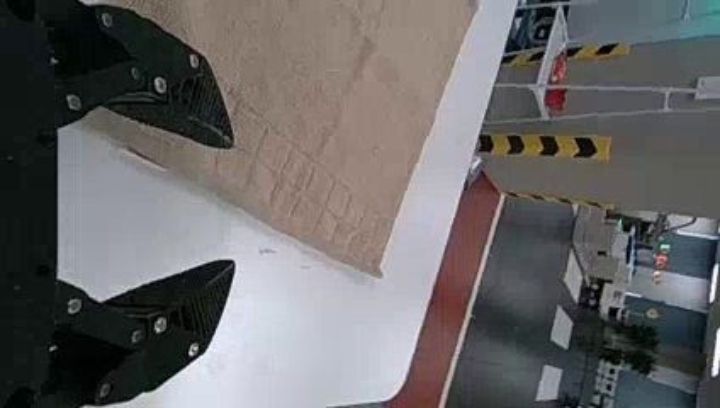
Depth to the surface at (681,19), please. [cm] Approximately 189 cm
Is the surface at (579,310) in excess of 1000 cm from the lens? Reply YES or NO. NO
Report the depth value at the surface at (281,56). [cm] Approximately 30 cm
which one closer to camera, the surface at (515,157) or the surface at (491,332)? The surface at (515,157)
